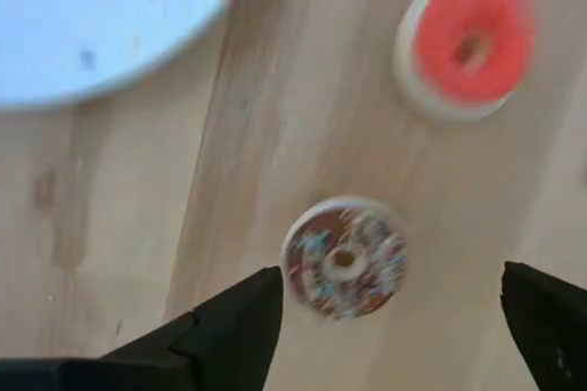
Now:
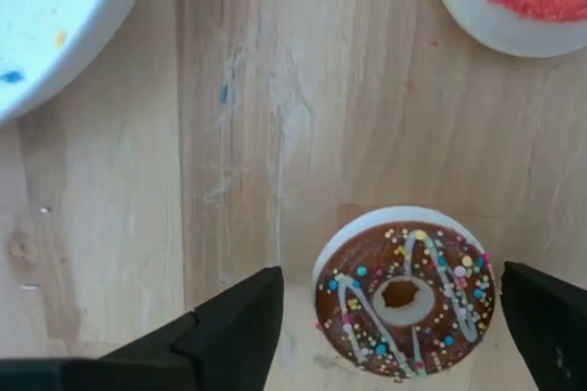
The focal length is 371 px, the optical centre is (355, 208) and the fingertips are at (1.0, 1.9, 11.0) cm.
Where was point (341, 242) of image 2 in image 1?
[310, 216]
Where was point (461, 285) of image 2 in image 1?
[386, 253]
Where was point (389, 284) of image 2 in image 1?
[337, 252]
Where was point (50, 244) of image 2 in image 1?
[76, 189]
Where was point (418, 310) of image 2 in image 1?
[354, 271]
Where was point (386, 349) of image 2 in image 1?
[332, 288]
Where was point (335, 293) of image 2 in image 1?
[301, 250]
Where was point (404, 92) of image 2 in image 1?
[367, 126]
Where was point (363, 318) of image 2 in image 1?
[317, 267]
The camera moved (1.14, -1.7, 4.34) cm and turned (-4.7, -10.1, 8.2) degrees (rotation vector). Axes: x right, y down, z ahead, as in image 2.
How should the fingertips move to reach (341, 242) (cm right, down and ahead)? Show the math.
Match in image 1: (310, 216)
Lens distortion: small
Corrected for the turn = (310, 216) rotated by (4.7, 10.1, -8.2) degrees = (375, 187)
Shift in y = 187 - 242 = -55 px
Pixels from centre = 187 - 208 = -21 px
Depth = (focal length · move down - pixels from centre · move ahead) / shift = (371 · (-1.7) - (-21) · 4.34) / (-55) = (-630.7 - (-91.14)) / (-55) = -539.56 / (-55) = 9.8 cm
Right of the camera = (x - centre x) · depth / focal length = (341 - 355) · 9.8 / 371 = -0.4 cm
Down from the camera = (y - centre y) · depth / focal length = (242 - 208) · 9.8 / 371 = 0.9 cm
Offset = (right, down, depth) - fingertips = (-0.4, 0.9, 9.8) - (1.0, 1.9, 11.0) = (-1.4, -1.0, -1.2) cm
Between the fingers? maybe
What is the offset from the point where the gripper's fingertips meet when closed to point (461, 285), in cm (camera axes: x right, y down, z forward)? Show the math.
Match in image 1: (386, 253)
Lens distortion: small
Corrected for the turn = (386, 253) rotated by (4.7, 10.1, -8.2) degrees = (457, 214)
Shift in y = 214 - 285 = -71 px
Pixels from centre = 214 - 208 = 6 px
Depth = (focal length · move down - pixels from centre · move ahead) / shift = (371 · (-1.7) - 6 · 4.34) / (-71) = (-630.7 - 26.04) / (-71) = -656.74 / (-71) = 9.2 cm
Right of the camera = (x - centre x) · depth / focal length = (461 - 355) · 9.2 / 371 = 2.6 cm
Down from the camera = (y - centre y) · depth / focal length = (285 - 208) · 9.2 / 371 = 1.9 cm
Offset = (right, down, depth) - fingertips = (2.6, 1.9, 9.2) - (1.0, 1.9, 11.0) = (1.6, 0.0, -1.8) cm
Between the fingers? yes
